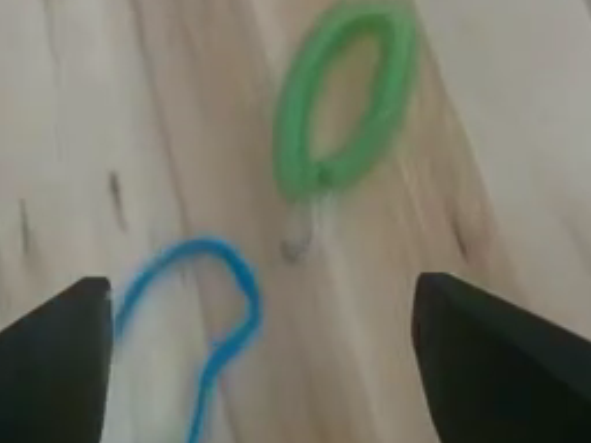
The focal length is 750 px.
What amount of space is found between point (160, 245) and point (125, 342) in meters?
0.027

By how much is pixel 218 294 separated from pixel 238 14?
8.1 cm

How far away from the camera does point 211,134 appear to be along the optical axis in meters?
0.204

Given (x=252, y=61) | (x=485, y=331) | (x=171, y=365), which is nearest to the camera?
(x=485, y=331)

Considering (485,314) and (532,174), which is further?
(532,174)

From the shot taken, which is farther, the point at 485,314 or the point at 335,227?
the point at 335,227

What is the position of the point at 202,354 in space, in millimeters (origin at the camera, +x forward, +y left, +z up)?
(188, 24, -33)

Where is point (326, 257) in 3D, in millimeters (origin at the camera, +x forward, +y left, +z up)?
(194, -7, -9)

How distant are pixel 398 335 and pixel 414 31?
0.083m

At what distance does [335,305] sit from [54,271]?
0.074 m

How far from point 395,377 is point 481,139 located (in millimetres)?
66

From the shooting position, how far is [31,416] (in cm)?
6.8

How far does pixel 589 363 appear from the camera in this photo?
0.081 metres

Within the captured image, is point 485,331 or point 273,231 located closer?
point 485,331

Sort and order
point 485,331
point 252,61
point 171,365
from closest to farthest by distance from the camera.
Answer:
1. point 485,331
2. point 171,365
3. point 252,61

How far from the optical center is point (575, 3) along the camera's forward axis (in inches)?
8.33

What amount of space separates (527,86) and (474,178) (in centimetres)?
3.0

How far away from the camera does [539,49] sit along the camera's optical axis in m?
0.208

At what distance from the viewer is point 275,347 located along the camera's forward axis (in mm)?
189

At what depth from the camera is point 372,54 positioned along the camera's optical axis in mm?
209

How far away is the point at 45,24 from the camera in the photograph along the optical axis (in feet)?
0.703

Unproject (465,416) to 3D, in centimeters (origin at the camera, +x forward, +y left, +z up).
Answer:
(9.5, -2.0, -2.4)

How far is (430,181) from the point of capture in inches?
7.84
